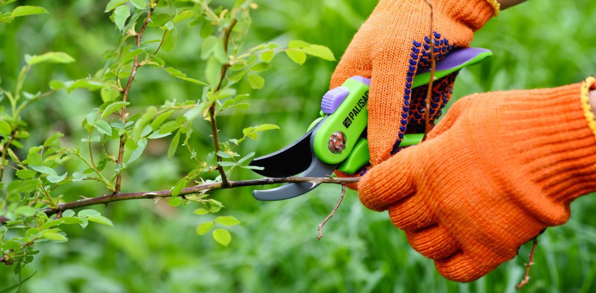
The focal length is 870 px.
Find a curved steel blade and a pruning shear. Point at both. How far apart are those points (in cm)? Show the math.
Curved steel blade: at (300, 186), depth ≈ 64.3 cm
Pruning shear: at (343, 132), depth ≈ 66.3 cm
Difference across the image ≈ 5.2 cm
Depth difference = 66.3 - 64.3 = 2.0 cm
Total distance = sqrt(difference across the image^2 + depth difference^2) = sqrt(5.2^2 + 2.0^2) = 5.6 cm
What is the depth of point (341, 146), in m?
0.660
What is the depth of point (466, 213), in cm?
61.8
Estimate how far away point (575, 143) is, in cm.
59.7
